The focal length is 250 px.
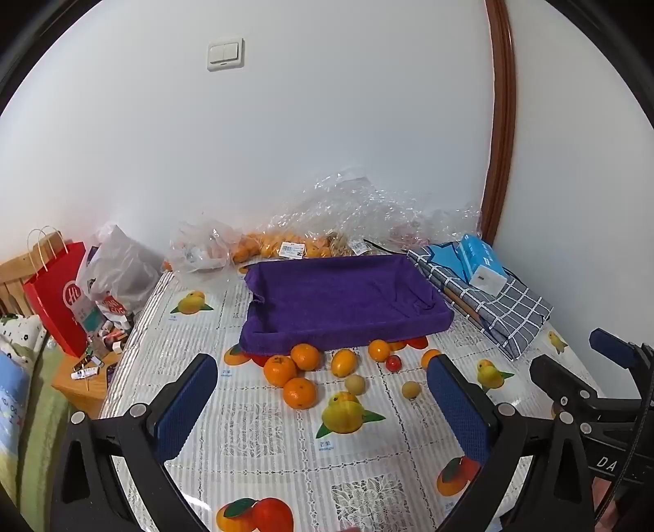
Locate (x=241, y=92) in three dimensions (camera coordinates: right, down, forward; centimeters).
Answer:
(-19.3, -45.5, 44.7)

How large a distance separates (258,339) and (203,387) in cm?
25.7

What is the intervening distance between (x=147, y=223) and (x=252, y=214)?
31.9 centimetres

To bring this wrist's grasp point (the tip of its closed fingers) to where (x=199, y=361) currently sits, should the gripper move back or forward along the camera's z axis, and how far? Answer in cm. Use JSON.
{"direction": "back", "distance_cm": 3.7}

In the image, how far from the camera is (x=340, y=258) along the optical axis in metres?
0.533

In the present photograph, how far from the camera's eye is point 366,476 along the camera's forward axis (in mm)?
214

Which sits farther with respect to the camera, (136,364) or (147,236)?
(147,236)

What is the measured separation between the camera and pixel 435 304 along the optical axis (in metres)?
0.433

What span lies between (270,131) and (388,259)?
1.363 feet

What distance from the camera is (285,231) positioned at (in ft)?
2.010

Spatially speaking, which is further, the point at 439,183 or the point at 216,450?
the point at 439,183

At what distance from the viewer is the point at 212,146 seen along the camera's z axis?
0.511m

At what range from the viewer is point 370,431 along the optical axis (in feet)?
0.859

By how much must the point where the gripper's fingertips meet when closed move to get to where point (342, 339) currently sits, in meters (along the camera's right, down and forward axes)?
(0.030, 0.047, 0.234)

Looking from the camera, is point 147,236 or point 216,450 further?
point 147,236

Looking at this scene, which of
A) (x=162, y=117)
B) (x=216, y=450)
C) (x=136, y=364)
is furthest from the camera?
(x=162, y=117)

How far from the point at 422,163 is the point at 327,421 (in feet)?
2.193

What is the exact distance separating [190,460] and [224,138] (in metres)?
0.640

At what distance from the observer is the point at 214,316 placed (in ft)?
1.377

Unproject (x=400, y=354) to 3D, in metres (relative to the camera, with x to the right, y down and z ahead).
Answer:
(0.122, 0.110, 0.369)

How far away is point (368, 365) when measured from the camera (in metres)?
0.351

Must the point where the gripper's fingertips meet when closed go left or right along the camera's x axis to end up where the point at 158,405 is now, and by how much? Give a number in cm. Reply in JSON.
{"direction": "left", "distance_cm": 5.6}

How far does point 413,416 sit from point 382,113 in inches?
25.91

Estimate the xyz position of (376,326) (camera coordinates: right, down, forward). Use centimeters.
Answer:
(8.0, 6.3, 36.6)

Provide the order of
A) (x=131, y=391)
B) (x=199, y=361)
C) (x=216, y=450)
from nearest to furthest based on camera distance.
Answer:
(x=199, y=361) → (x=216, y=450) → (x=131, y=391)

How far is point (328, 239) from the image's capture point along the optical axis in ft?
2.001

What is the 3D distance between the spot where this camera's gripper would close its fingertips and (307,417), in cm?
19.6
